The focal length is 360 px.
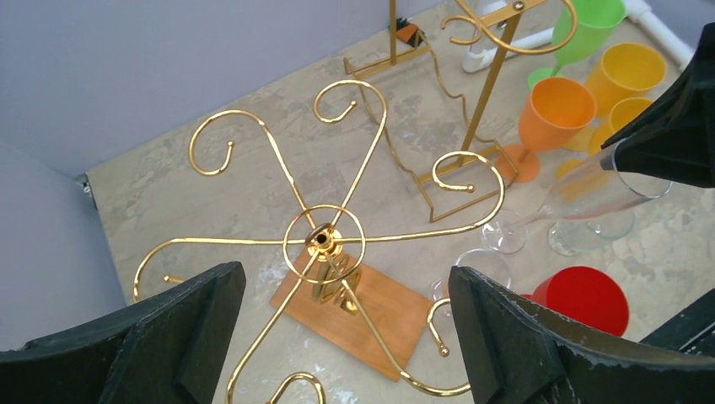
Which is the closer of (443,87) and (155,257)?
(155,257)

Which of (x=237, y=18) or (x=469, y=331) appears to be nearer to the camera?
(x=469, y=331)

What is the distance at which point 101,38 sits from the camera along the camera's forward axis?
489 mm

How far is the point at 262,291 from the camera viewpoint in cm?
55.0

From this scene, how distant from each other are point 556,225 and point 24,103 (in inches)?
31.55

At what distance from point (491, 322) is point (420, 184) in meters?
0.462

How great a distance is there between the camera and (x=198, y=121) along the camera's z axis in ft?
2.206

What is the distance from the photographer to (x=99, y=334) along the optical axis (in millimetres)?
75

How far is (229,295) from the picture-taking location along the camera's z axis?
0.431 ft

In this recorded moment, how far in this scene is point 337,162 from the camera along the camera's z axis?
62.9 centimetres

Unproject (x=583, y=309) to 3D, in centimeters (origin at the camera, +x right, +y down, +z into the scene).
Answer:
(22.8, 10.8, 37.2)

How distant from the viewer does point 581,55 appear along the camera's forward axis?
0.574 meters

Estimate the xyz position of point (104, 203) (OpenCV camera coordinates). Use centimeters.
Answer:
(-44.4, -0.3, 61.6)

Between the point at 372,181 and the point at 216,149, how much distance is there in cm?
28.8

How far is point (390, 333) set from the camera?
503mm

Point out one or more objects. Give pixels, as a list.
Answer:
- wine glass rack [323,241]

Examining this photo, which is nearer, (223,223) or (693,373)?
(693,373)

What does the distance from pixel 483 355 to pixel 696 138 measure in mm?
256
